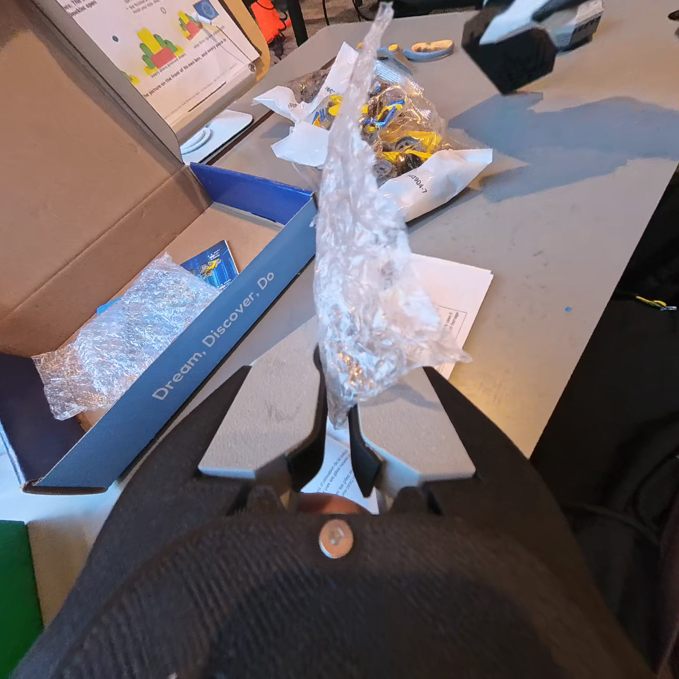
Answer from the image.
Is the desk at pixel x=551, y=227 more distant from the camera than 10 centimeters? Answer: yep
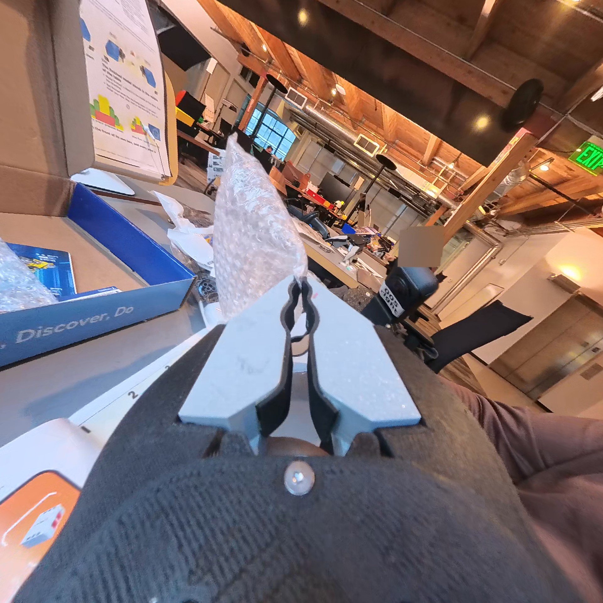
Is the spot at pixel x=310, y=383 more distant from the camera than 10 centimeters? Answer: nope
